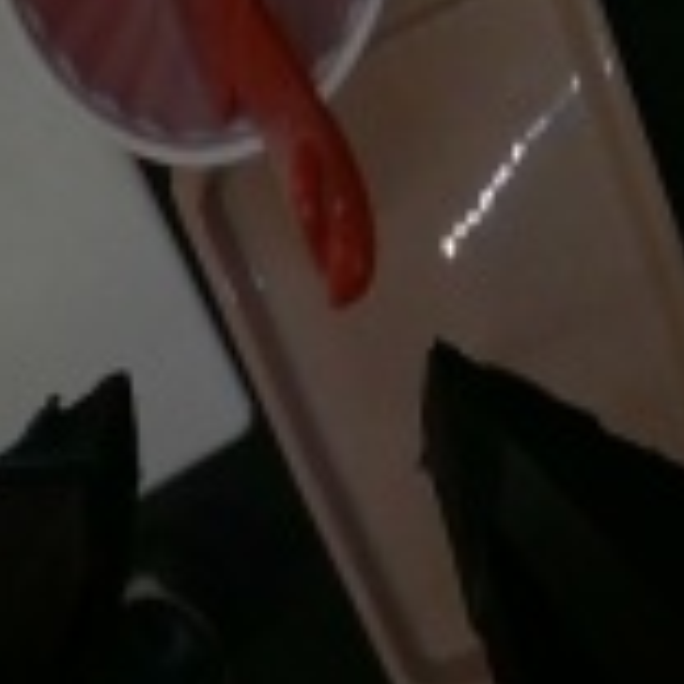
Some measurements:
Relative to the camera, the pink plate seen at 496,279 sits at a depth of 14.1 inches.
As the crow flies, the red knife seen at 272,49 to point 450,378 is 3.9 inches.
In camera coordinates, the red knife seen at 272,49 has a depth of 8.5 inches.
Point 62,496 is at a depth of 4.2 inches.
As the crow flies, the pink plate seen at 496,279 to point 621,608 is 10.6 inches.
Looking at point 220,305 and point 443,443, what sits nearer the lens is point 443,443.
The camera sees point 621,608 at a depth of 3.7 inches.
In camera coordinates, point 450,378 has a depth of 5.4 inches.
